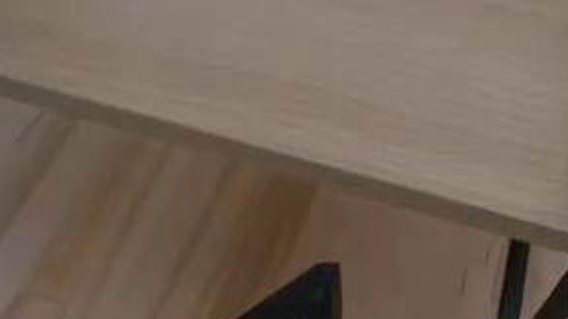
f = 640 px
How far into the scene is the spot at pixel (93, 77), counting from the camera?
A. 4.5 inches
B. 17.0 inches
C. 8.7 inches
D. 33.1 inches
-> C
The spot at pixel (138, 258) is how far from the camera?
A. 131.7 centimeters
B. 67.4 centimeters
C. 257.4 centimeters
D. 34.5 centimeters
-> D
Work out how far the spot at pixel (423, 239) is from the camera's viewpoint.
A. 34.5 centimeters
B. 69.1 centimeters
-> A
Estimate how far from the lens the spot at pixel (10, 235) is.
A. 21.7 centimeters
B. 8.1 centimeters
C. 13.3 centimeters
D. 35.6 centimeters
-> D
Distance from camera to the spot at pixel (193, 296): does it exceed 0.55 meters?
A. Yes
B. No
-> B
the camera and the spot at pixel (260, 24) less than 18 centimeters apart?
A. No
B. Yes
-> A
